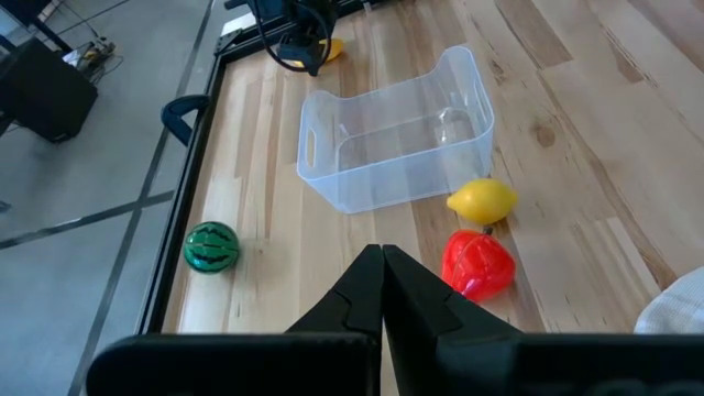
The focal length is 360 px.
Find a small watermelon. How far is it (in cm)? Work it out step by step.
Position in the image: (211, 248)
Edge pixels: (184, 246), (238, 246)
Size in pixels = 238 − 184 = 54 px
Real size ≈ 5.9 cm
Depth = focal length × real size / size in pixels = 360 × 5.9 / 54 = 39.3 cm
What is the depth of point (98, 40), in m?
3.69
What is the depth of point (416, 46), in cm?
53.7
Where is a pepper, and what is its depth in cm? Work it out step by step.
Position in the image: (477, 262)
Edge pixels: (452, 234), (495, 292)
Size in pixels = √((495 − 452)² + (292 − 234)²) = 72 px
Real size ≈ 5.9 cm
Depth = focal length × real size / size in pixels = 360 × 5.9 / 72 = 29.5 cm
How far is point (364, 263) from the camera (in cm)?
9.0
